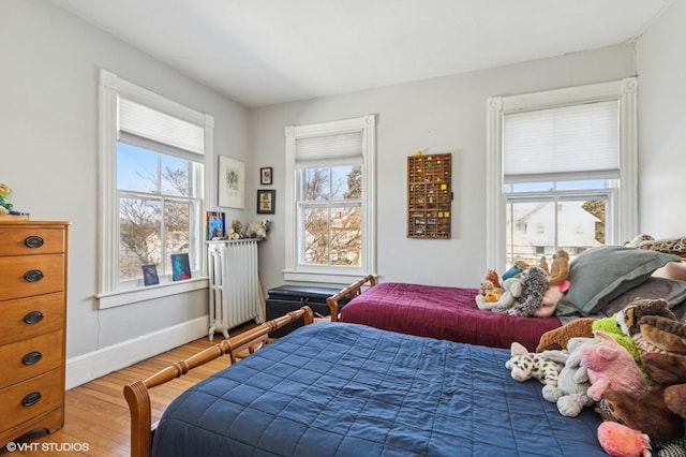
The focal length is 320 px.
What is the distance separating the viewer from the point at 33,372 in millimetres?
1688

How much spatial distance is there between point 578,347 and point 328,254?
2688 millimetres

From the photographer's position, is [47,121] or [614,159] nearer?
[47,121]

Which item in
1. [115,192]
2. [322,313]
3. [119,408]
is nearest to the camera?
[119,408]

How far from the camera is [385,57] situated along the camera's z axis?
2.78 metres

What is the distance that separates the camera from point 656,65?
230 centimetres

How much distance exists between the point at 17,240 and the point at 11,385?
2.39 ft

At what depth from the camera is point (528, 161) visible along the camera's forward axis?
2.85 meters

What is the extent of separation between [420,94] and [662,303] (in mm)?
2678

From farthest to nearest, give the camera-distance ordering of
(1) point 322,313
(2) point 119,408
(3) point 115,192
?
(1) point 322,313
(3) point 115,192
(2) point 119,408

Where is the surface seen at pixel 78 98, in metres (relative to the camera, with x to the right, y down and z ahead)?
(-1.91, -0.94, 2.29)

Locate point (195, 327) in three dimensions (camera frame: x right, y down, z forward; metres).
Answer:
(-1.52, 1.02, 3.26)

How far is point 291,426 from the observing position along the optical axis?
868 mm

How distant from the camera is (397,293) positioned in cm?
243

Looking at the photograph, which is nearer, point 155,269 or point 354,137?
point 155,269

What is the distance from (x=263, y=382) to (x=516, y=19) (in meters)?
2.79

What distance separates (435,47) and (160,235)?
2958mm

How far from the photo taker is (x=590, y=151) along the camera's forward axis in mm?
2686

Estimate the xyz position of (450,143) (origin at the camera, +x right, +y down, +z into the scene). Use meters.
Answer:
(1.05, -0.83, 3.09)

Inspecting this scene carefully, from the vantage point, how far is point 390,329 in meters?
2.03

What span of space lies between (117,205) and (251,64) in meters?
1.68

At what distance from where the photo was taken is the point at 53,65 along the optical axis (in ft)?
7.07

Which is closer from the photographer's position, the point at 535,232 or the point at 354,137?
the point at 535,232
